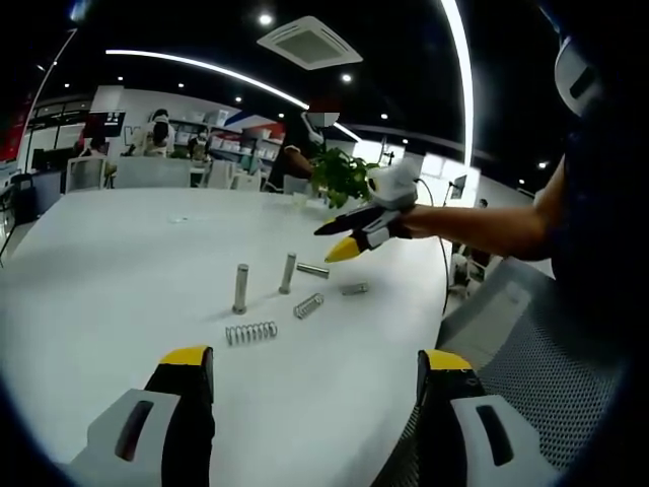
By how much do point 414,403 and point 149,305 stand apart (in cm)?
29.3

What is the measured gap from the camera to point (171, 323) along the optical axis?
0.559 feet

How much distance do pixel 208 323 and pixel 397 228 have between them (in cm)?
28.4

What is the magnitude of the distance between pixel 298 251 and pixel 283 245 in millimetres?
42

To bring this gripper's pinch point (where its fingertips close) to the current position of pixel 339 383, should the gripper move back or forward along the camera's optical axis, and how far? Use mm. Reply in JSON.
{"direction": "forward", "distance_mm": 53}

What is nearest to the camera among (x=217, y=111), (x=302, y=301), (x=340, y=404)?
(x=340, y=404)

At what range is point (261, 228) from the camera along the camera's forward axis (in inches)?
22.13

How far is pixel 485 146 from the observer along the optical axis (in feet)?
9.68

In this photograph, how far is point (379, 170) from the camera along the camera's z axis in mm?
312

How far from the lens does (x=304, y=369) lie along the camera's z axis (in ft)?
0.57

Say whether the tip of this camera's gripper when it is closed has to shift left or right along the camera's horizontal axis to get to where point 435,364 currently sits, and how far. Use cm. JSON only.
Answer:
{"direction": "right", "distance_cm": 5.4}

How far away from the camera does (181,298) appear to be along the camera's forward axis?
209mm

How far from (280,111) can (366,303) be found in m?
5.00

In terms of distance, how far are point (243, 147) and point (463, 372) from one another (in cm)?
465.3

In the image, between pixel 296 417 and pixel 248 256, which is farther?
pixel 248 256

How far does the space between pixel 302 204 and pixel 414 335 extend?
2.619ft

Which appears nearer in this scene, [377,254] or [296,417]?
[296,417]

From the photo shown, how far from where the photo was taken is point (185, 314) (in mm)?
190

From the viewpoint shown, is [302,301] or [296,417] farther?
[302,301]

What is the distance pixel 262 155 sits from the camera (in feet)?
12.94

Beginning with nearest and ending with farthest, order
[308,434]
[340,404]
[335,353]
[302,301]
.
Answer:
[308,434]
[340,404]
[335,353]
[302,301]

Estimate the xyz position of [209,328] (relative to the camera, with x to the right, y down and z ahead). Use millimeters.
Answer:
(-113, 77, 186)

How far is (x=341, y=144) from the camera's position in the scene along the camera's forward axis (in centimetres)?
522.7

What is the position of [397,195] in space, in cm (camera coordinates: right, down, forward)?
(11.6, -8.6, 30.5)

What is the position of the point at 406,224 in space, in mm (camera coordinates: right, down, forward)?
(134, -43, 317)

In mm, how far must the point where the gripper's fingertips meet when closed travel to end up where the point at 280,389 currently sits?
72

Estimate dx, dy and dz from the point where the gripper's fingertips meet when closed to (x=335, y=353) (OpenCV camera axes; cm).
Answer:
(1.1, 4.7, 8.9)
